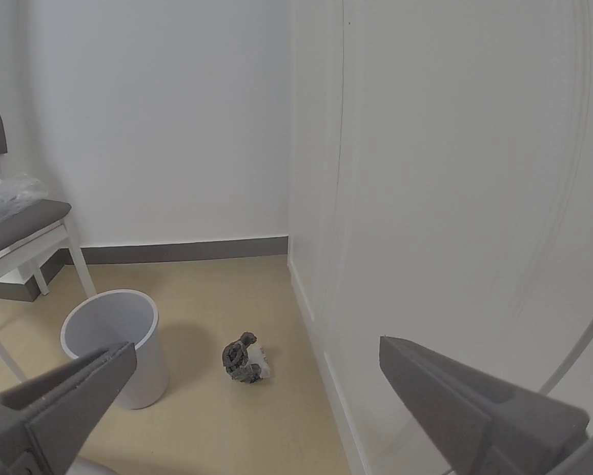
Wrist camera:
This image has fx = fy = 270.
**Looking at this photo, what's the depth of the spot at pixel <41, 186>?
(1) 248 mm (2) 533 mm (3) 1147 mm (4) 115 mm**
2

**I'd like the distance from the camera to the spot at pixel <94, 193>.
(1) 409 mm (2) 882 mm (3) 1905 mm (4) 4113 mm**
2

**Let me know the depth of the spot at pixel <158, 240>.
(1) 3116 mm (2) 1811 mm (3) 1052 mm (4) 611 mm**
3

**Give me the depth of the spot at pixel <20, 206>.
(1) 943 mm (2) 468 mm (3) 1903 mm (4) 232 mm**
2

